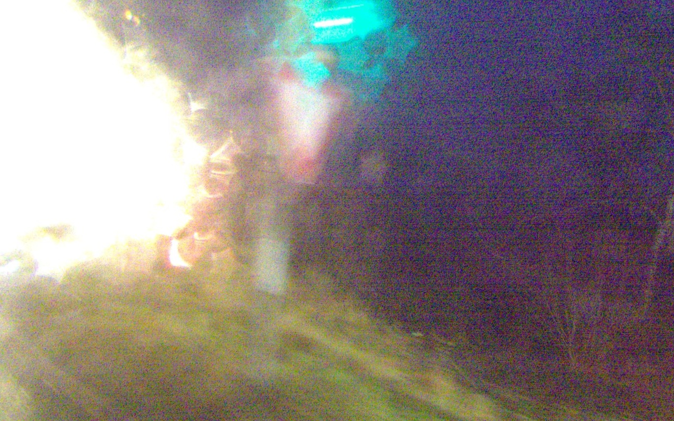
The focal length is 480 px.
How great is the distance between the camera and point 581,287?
62.6 ft

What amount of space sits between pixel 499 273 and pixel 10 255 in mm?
25572

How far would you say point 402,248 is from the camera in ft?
94.2

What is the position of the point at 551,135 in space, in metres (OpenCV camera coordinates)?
(14.34, -4.82, 31.75)

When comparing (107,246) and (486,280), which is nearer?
(107,246)

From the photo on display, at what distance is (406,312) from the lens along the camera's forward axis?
2308 cm

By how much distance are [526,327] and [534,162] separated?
20.1 meters

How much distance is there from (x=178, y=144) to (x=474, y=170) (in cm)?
2037

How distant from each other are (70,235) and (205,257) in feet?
12.8

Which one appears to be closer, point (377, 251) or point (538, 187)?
point (377, 251)

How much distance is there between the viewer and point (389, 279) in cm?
2510

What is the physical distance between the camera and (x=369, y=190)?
3.45 m

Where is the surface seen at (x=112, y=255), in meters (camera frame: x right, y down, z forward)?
(-3.80, 0.74, 8.35)

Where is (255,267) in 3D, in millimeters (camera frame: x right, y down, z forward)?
(-1536, 1029, 9197)

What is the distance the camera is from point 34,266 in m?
6.86

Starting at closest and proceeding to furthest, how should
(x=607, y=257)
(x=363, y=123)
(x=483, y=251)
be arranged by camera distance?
(x=363, y=123) → (x=607, y=257) → (x=483, y=251)

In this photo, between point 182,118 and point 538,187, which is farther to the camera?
point 538,187

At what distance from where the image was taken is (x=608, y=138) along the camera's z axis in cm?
2846

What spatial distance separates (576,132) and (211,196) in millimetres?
23617

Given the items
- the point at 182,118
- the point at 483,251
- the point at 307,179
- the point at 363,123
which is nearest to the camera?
the point at 307,179

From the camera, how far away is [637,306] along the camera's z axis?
21.5 meters

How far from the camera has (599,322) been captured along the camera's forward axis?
19.7m

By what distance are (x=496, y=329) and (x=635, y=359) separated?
255 inches
